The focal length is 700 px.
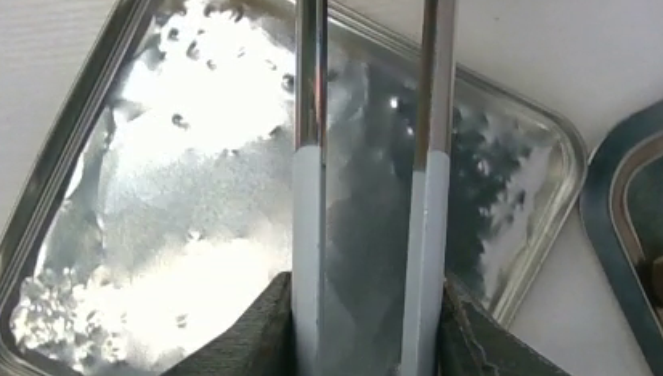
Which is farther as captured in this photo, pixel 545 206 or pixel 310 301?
pixel 545 206

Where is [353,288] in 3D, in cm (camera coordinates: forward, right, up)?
(26.7, 0.9, -3.9)

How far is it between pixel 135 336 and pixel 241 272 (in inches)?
1.90

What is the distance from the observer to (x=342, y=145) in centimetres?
26.7

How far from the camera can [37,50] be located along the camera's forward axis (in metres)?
0.274

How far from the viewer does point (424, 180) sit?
0.116 metres

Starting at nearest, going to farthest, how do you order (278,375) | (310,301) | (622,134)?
(278,375) → (310,301) → (622,134)

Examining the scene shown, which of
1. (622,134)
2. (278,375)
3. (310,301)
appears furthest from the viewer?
(622,134)

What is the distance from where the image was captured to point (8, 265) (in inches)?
10.75

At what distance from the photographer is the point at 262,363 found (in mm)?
93

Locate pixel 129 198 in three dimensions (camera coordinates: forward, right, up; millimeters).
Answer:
(271, -77, -4)

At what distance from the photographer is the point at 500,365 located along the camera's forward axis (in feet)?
0.298

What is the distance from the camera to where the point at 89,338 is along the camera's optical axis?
0.273m

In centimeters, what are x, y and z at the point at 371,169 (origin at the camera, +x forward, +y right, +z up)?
(26.7, 1.6, 0.7)

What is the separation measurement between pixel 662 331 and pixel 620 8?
12.6cm

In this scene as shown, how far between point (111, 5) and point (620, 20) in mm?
197

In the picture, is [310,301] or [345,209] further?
[345,209]

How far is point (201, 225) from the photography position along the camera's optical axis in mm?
270

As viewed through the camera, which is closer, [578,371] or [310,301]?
[310,301]

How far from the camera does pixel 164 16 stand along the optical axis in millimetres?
270

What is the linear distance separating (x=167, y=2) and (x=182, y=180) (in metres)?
0.068

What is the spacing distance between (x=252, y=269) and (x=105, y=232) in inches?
2.30

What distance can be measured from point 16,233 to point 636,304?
0.239 meters
